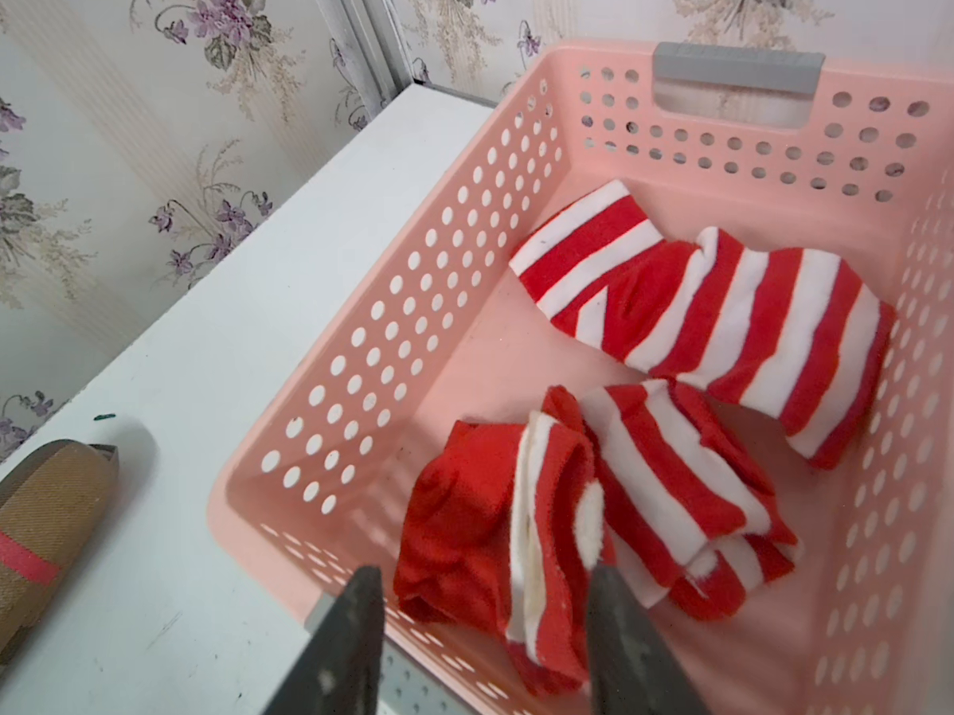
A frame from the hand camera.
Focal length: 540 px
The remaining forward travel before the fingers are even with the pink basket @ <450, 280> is 20.0 cm.
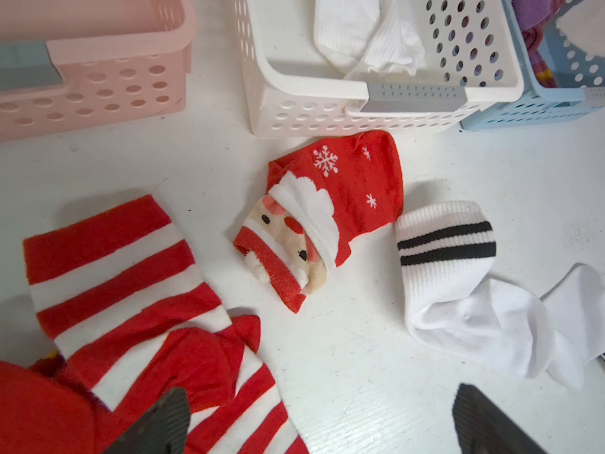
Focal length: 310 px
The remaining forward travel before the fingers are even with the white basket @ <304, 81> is 12.3 cm.
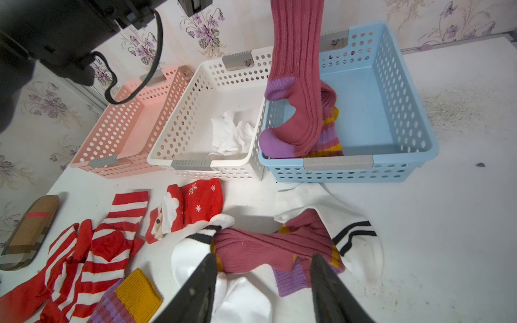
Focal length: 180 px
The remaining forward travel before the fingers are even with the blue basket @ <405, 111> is 20.1 cm.
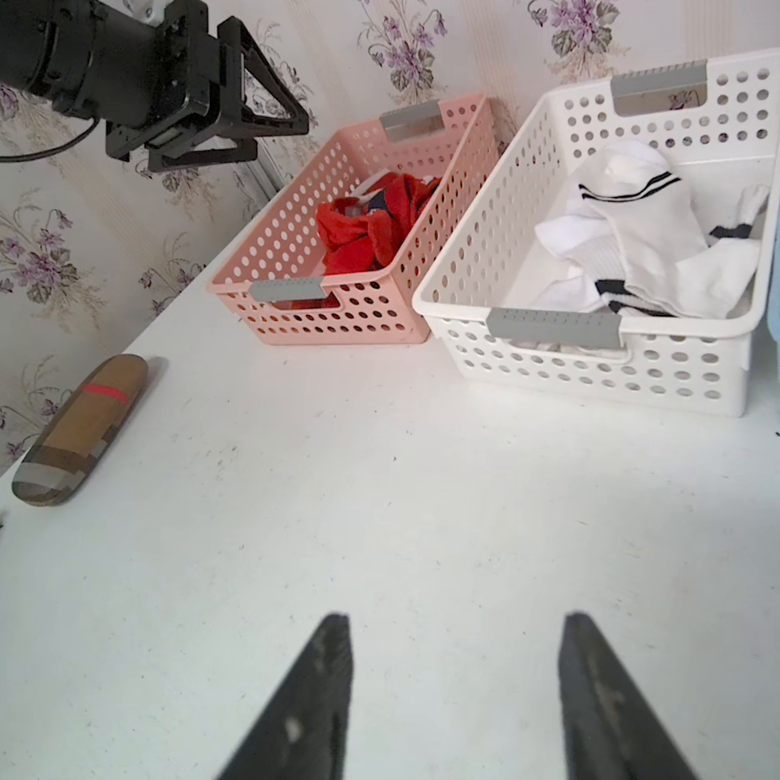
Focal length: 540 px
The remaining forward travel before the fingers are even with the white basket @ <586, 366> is 22.7 cm.
